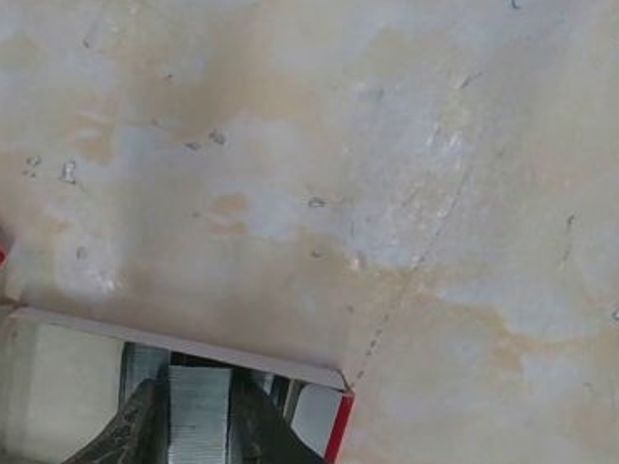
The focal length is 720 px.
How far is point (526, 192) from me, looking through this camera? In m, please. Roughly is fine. The depth is 0.14 meters.
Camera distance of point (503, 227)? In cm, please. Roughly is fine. Roughly 14 centimeters from the viewpoint.
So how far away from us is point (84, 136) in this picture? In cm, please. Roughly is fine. It's roughly 13 centimeters from the lens.
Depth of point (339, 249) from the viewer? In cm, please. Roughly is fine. 14 centimeters.
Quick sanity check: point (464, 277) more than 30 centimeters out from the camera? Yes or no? no
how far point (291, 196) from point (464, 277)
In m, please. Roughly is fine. About 0.04 meters apart.
